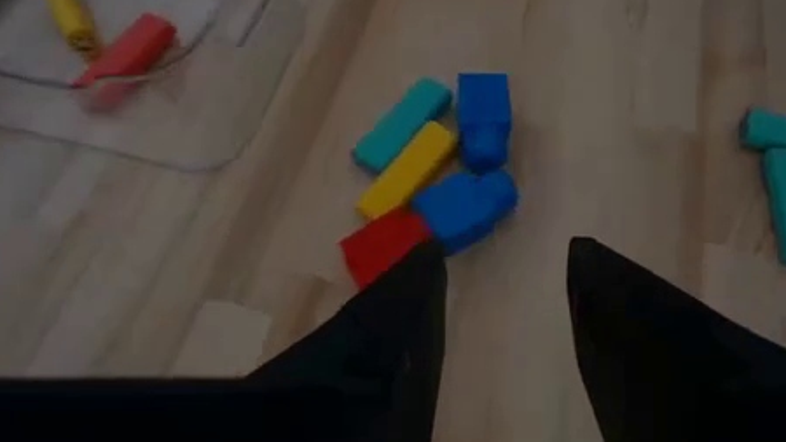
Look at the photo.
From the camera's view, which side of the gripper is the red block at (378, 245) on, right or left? left
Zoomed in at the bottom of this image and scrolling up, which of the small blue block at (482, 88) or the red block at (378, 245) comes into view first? the red block
